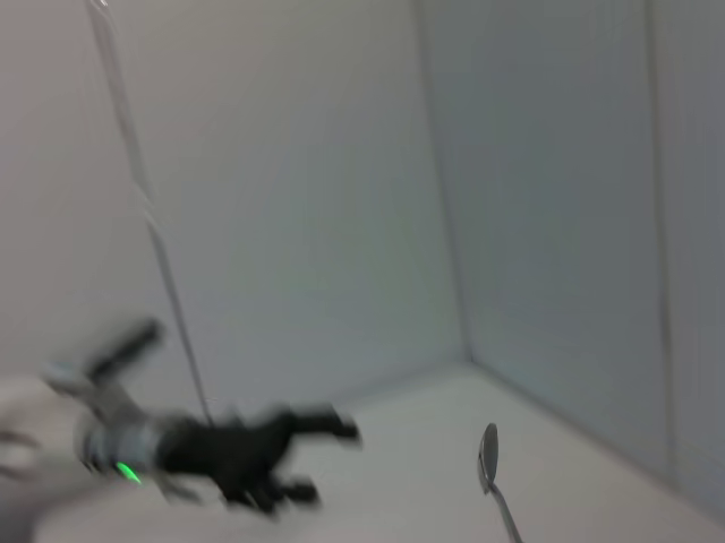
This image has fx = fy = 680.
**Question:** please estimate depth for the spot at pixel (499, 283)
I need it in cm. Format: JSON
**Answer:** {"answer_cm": 87.8}

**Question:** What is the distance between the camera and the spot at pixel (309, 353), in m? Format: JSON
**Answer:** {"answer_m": 0.956}

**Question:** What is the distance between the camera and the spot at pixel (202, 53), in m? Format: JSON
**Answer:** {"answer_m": 0.827}

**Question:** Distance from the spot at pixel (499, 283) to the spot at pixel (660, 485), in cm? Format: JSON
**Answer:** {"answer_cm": 31.2}

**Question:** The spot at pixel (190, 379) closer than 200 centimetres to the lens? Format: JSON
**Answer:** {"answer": true}

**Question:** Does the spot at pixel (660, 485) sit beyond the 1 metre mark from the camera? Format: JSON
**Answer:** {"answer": false}

